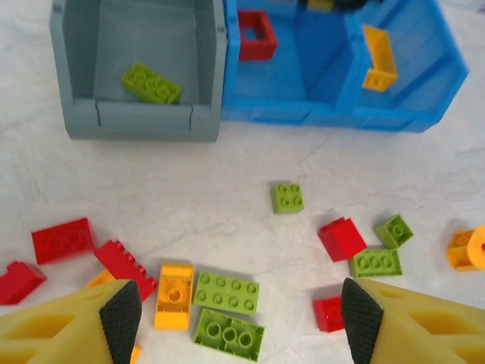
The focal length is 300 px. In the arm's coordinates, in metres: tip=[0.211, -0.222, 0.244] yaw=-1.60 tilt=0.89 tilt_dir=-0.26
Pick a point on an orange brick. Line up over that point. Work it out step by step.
Orange brick: at (173, 295)
Spot straight below the gripper: (178, 304)
Gap right in the image ~ -0.005 m
Gap up in the image ~ 0.008 m
Image right, in the arm's axes = (cos(yaw), sin(yaw)) = (cos(-1.60), sin(-1.60)) = (-0.029, -1.000)
Image up, in the arm's axes = (-sin(yaw), cos(yaw)) = (1.000, -0.029)
Move = gap right * image right + gap up * image up = -0.005 * (-0.029, -1.000) + 0.008 * (1.000, -0.029) = (0.008, 0.005) m
Goal = tip + move = (0.211, -0.222) + (0.008, 0.005) = (0.219, -0.217) m
Distance to move = sqrt(0.008**2 + 0.005**2) = 0.009 m
Lined up to begin with (within 0.02 m)? 0.009 < 0.02, so yes
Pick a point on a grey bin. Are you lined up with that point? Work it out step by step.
Grey bin: at (144, 121)
Spot straight below the gripper: (178, 304)
Gap right in the image ~ -0.050 m
Gap up in the image ~ 0.173 m
Image right, in the arm's axes = (cos(yaw), sin(yaw)) = (cos(-1.60), sin(-1.60)) = (-0.029, -1.000)
Image up, in the arm's axes = (-sin(yaw), cos(yaw)) = (1.000, -0.029)
Move = gap right * image right + gap up * image up = -0.050 * (-0.029, -1.000) + 0.173 * (1.000, -0.029) = (0.174, 0.045) m
Goal = tip + move = (0.211, -0.222) + (0.174, 0.045) = (0.385, -0.177) m
Distance to move = sqrt(0.174**2 + 0.045**2) = 0.180 m
Lined up (within 0.02 m)? 0.180 >= 0.02, so no
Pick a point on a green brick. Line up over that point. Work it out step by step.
Green brick: at (151, 82)
Spot straight below the gripper: (178, 304)
Gap right in the image ~ -0.049 m
Gap up in the image ~ 0.244 m
Image right, in the arm's axes = (cos(yaw), sin(yaw)) = (cos(-1.60), sin(-1.60)) = (-0.029, -1.000)
Image up, in the arm's axes = (-sin(yaw), cos(yaw)) = (1.000, -0.029)
Move = gap right * image right + gap up * image up = -0.049 * (-0.029, -1.000) + 0.244 * (1.000, -0.029) = (0.245, 0.042) m
Goal = tip + move = (0.211, -0.222) + (0.245, 0.042) = (0.456, -0.180) m
Distance to move = sqrt(0.245**2 + 0.042**2) = 0.249 m
Lined up to begin with (within 0.02 m)? 0.249 >= 0.02, so no
